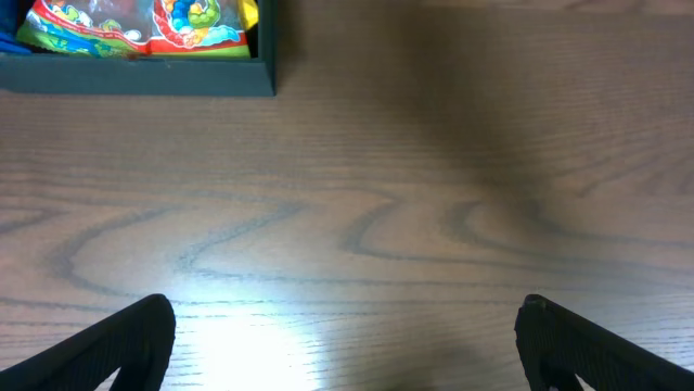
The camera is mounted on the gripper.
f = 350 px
Input: From this vantage point, how far off is the Haribo bag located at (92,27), in centimeters?
Output: 21.8
Input: Before approaching the Haribo bag, how far must I move horizontally and vertically to be lined up, in centimeters? Count right and down as positive.
Output: [-15.8, -7.5]
